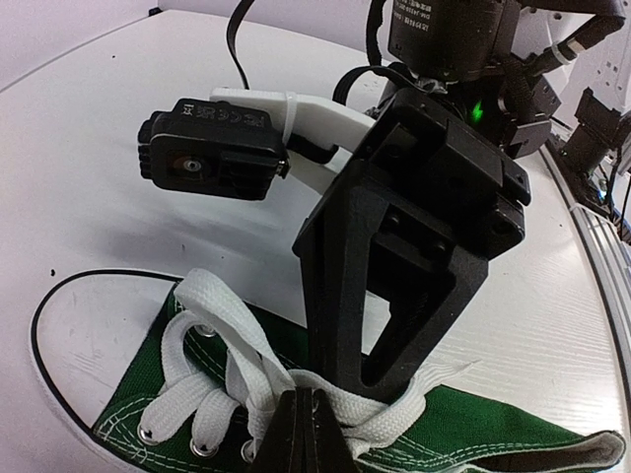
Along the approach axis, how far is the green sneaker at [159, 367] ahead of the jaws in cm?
1.0
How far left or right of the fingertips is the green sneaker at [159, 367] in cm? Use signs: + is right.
-5.2
